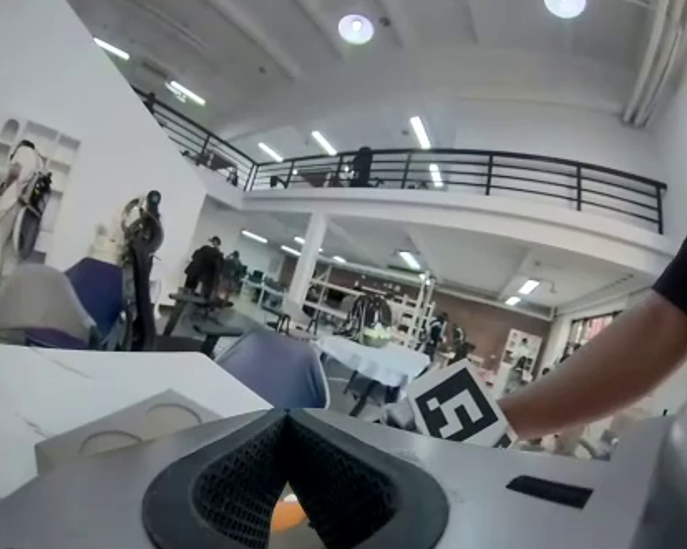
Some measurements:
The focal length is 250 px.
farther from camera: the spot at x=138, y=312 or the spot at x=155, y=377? spot at x=138, y=312
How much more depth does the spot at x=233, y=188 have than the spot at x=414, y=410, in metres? 4.59
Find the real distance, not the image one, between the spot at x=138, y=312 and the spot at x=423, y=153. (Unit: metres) 4.35
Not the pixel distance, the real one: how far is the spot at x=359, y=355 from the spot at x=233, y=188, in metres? 4.70
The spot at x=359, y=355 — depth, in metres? 1.48
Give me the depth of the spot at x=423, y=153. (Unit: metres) 3.93
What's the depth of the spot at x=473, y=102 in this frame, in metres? 4.18
